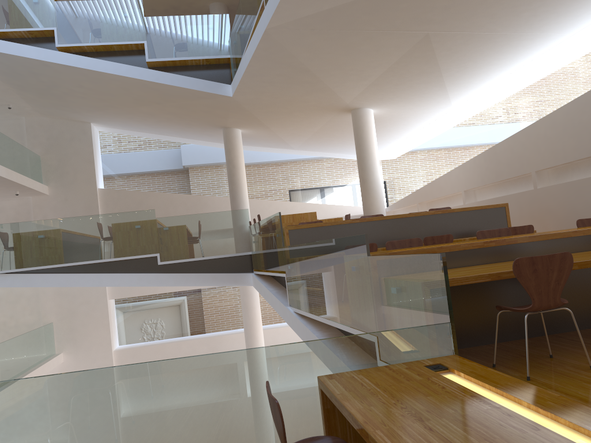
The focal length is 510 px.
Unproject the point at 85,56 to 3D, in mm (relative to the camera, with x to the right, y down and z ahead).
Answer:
(-3635, -2855, 8868)

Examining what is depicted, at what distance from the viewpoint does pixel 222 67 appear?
9.52m

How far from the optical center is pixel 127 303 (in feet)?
43.1

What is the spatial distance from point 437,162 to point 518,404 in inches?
379

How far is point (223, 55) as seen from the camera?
9.26 metres

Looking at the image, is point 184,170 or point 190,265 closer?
point 190,265

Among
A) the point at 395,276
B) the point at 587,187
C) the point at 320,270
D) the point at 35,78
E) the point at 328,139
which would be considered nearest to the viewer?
the point at 395,276

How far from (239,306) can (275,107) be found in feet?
19.4

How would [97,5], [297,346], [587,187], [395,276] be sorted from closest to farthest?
[297,346]
[395,276]
[587,187]
[97,5]

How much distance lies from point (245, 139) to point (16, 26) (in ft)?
18.7

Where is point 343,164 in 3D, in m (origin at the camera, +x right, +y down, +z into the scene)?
(1.34, -1.61, 14.36)

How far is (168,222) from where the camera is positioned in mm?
8873

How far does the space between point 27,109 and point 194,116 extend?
435 cm

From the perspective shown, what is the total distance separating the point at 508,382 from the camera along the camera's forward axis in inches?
84.4

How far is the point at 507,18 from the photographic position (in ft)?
20.0

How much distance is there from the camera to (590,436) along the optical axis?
5.14ft

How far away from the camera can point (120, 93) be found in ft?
32.7

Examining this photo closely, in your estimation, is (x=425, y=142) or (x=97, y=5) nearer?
(x=97, y=5)

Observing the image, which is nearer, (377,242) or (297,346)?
(297,346)

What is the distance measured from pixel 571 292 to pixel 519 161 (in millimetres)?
4458

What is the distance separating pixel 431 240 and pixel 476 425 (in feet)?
15.1

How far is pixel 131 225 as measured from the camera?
28.8 feet

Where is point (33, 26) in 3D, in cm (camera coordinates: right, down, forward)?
(-448, -333, 876)
